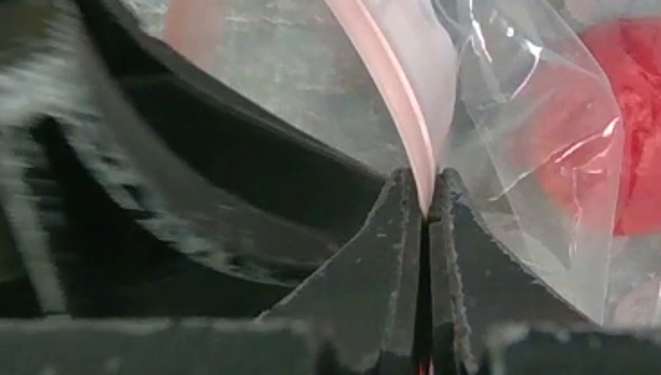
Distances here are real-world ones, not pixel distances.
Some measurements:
spatial distance the spot at [552, 296] to the spot at [591, 188]: 21 cm.
spatial distance the spot at [116, 366] to the spot at [258, 42]: 28 cm.
spatial distance the spot at [301, 89] to the spot at [634, 8]: 13 cm.
the spot at [591, 188] depth: 28 cm.
